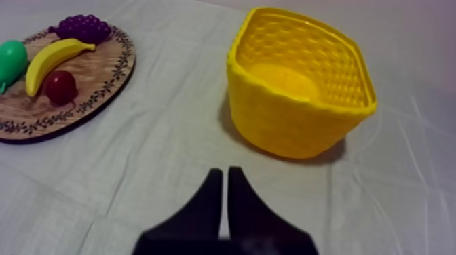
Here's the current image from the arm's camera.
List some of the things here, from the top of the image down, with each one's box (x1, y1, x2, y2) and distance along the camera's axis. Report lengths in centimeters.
yellow plastic basket: [227, 7, 377, 158], 43.1 cm
purple toy grapes: [49, 14, 111, 44], 38.0 cm
round wooden board: [0, 26, 136, 143], 36.0 cm
yellow toy banana: [26, 39, 96, 97], 34.5 cm
red toy fruit: [43, 70, 77, 106], 29.2 cm

